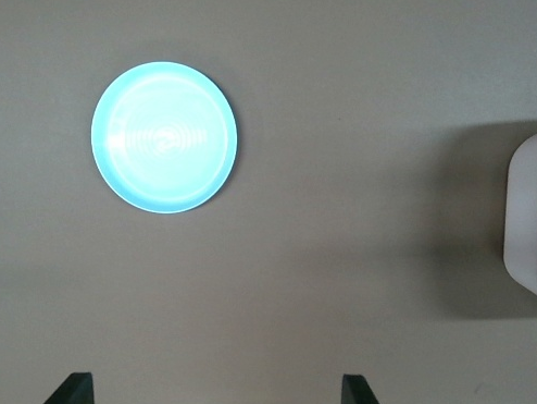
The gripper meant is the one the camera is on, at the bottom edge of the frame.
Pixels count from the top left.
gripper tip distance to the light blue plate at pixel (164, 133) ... 43.0 centimetres
